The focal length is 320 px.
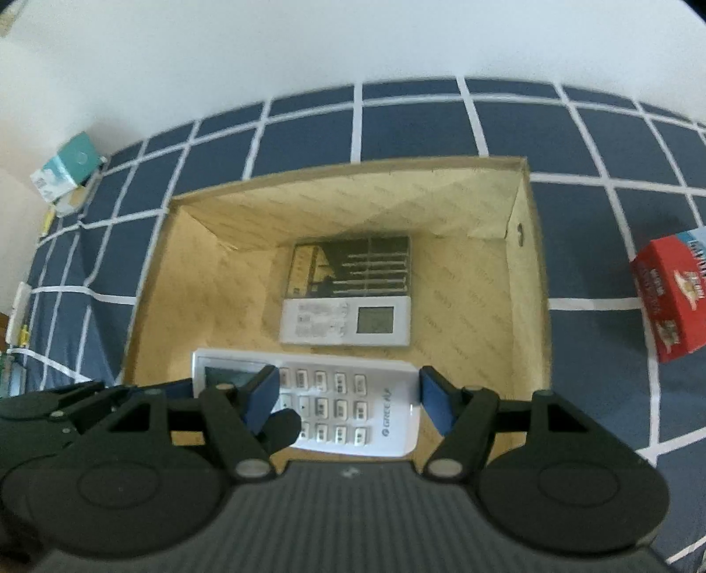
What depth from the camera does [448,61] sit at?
0.372m

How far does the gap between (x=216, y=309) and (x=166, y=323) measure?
77 mm

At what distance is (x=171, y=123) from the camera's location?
0.525 m

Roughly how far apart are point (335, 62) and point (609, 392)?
1.772ft

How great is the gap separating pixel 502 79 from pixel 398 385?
18.80 inches

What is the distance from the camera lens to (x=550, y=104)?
33.7 cm

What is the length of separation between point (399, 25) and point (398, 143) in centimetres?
18.6

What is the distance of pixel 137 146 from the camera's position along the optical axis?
55.9 cm

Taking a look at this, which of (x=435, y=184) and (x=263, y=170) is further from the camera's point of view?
(x=263, y=170)

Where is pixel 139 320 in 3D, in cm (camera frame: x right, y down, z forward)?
(-18.2, 2.3, 24.2)

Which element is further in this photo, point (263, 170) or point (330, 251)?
point (263, 170)

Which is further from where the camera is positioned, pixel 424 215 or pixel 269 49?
pixel 269 49

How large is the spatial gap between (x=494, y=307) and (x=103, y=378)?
0.508m

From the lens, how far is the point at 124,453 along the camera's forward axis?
0.168 ft

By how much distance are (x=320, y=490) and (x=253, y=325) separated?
294 mm

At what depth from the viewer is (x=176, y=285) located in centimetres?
29.0

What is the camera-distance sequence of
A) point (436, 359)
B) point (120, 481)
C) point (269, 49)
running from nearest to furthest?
point (120, 481), point (436, 359), point (269, 49)

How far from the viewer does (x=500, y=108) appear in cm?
35.3

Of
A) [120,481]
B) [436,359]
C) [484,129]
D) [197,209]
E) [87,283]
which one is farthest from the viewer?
[87,283]

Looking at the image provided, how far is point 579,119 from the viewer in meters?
0.318

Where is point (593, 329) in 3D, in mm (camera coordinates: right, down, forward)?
(228, 32, 243)

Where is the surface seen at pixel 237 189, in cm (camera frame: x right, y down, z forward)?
(-9.7, -9.1, 26.3)

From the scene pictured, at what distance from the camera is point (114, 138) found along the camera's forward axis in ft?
1.791
